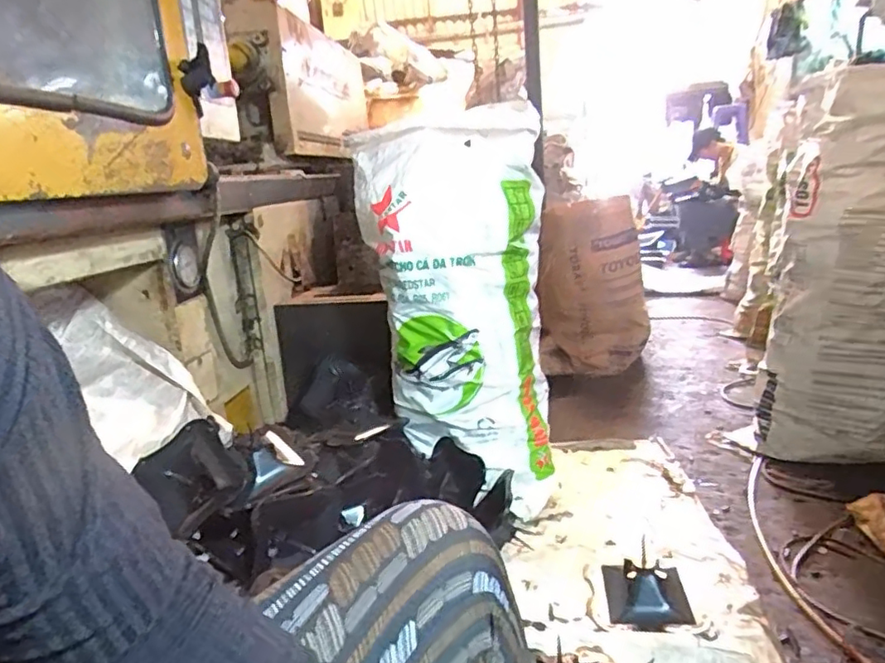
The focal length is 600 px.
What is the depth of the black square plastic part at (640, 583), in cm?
102.6
